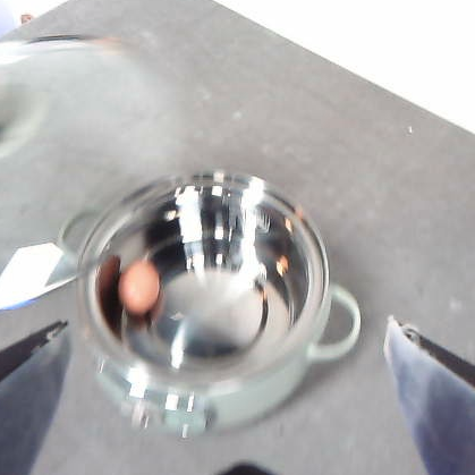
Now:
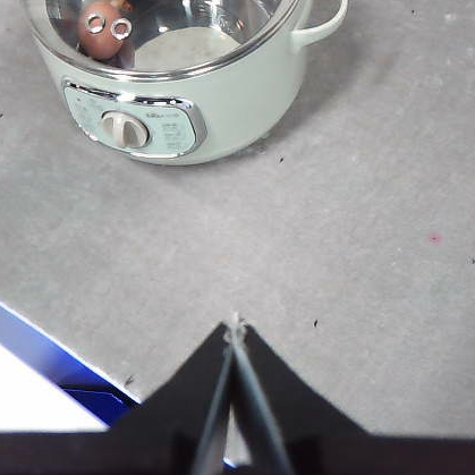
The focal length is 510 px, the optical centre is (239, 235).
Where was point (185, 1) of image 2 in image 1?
[218, 256]
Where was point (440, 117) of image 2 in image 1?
hidden
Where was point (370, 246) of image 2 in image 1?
out of view
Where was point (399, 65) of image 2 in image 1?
hidden
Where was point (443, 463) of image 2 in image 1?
on the gripper
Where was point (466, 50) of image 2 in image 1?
[466, 344]
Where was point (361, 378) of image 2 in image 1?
out of view
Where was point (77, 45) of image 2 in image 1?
[114, 304]
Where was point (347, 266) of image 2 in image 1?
out of view
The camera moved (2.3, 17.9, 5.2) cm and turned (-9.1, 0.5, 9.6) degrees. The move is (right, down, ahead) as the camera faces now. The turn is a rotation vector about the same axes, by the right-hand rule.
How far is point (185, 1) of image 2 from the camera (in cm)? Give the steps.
In image 1: (218, 256)
Lens distortion: small
Corrected for the turn = (218, 256) rotated by (9.1, -0.5, -9.6) degrees = (210, 179)
Parallax in y = 179 - 1 = 178 px
Pixels from centre = 179 - 235 = -56 px
Depth = (focal length × move down - pixels from centre × move ahead) / parallax = (510 × 17.9 - (-56) × 5.2) / 178 = (9129 - (-291.2)) / 178 = 9420.2 / 178 = 52.9 cm
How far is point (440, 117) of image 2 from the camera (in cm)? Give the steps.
In image 1: hidden, so can't triangulate
Estimated depth ≈ 50.3 cm
